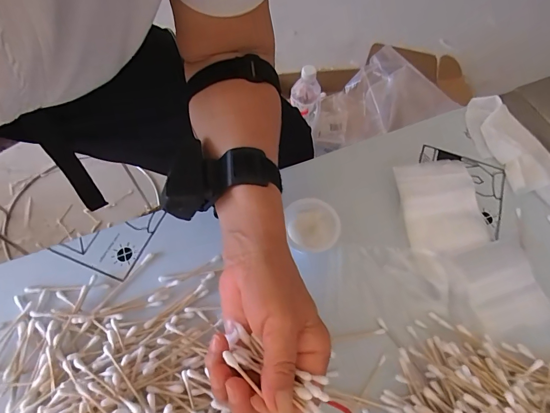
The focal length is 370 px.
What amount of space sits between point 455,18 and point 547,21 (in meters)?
0.268

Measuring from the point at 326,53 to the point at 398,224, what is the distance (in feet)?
3.822

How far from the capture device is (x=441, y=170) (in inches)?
14.68

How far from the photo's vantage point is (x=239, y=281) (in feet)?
0.875

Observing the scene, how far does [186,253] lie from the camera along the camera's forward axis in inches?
13.64

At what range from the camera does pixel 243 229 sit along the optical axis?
0.923ft

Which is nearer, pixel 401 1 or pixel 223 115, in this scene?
pixel 223 115

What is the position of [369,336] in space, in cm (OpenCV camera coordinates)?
(8.2, 11.3, 31.9)

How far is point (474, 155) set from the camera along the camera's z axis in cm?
41.4

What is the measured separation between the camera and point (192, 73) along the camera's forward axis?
0.363 m

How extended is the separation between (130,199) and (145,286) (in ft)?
1.972

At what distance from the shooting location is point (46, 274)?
33.7 centimetres

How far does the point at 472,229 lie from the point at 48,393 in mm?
393

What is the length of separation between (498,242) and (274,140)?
0.793ft

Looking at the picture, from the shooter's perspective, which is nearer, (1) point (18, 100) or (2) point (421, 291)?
(1) point (18, 100)

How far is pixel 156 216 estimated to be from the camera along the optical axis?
36.7 cm

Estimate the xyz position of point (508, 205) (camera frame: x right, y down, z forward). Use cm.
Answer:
(24.2, -0.1, 38.1)

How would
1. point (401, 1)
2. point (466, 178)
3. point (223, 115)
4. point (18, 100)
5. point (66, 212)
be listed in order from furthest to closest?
1. point (401, 1)
2. point (66, 212)
3. point (466, 178)
4. point (223, 115)
5. point (18, 100)

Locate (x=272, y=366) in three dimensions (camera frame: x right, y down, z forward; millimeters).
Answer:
(-1, 100, 230)

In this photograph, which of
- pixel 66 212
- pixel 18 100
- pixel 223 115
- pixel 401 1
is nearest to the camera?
pixel 18 100

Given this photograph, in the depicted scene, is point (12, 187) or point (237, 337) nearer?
point (237, 337)

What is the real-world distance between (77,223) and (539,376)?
2.834 feet

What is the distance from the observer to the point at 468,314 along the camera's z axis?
0.317m
